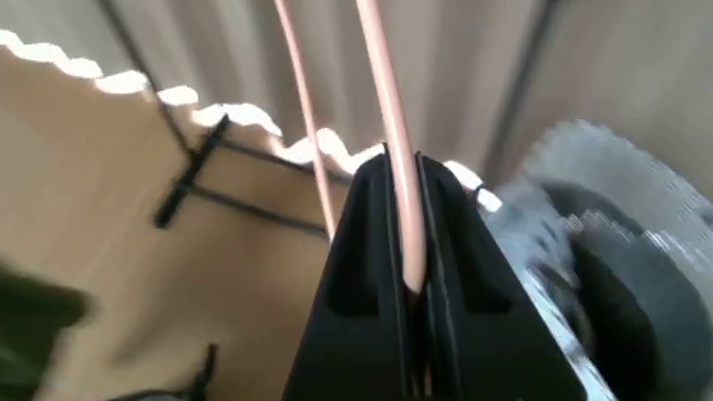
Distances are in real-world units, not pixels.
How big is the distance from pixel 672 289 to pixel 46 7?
1.619 meters

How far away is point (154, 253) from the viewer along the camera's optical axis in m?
1.216

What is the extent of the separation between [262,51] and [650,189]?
773 millimetres

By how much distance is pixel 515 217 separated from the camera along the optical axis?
0.623 m

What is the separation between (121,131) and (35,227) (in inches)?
13.69

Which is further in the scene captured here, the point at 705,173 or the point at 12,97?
the point at 12,97

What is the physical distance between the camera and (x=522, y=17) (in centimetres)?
77.0

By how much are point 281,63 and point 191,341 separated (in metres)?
0.668

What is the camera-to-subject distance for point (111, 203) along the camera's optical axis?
1293 mm

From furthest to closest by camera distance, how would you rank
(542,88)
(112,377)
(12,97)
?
(12,97)
(112,377)
(542,88)

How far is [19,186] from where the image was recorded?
1.339 metres

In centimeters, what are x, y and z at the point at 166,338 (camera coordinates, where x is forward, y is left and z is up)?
(111.4, 44.1, -32.2)

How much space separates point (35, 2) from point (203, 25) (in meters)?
0.531

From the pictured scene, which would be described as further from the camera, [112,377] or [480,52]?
[112,377]

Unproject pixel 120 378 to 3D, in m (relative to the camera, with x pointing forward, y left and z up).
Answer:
(1.079, 0.531, -0.403)

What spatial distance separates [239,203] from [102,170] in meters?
0.426

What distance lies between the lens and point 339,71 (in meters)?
1.004

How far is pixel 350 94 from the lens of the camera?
1071 mm

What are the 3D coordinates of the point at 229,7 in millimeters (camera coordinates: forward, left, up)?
(1092, 293, 450)

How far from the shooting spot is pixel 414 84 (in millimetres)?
958

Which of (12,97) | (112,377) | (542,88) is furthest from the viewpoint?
(12,97)

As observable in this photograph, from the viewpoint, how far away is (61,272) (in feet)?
3.966

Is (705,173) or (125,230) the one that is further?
(125,230)
